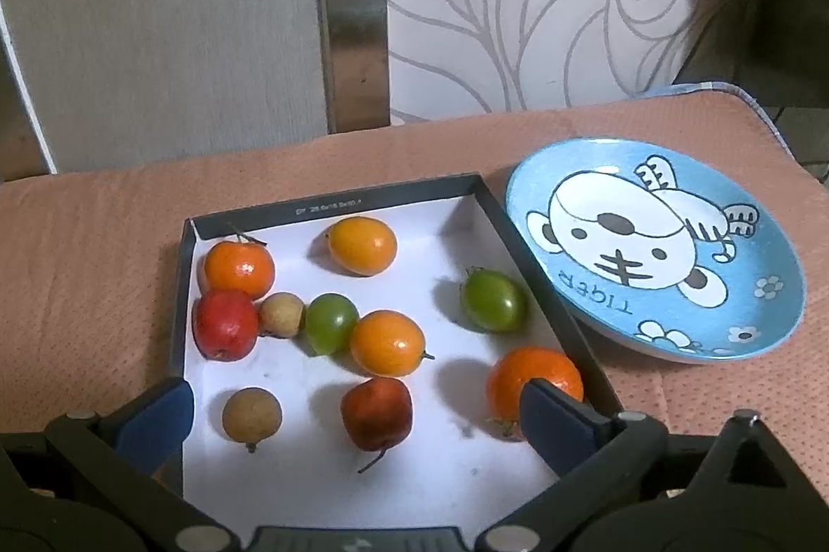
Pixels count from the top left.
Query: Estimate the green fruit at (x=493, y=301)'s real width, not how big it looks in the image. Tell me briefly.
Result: Edge to edge, the green fruit at (x=493, y=301) spans 3.3 cm.
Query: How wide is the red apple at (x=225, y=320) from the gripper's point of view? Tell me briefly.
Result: The red apple at (x=225, y=320) measures 3.1 cm across.
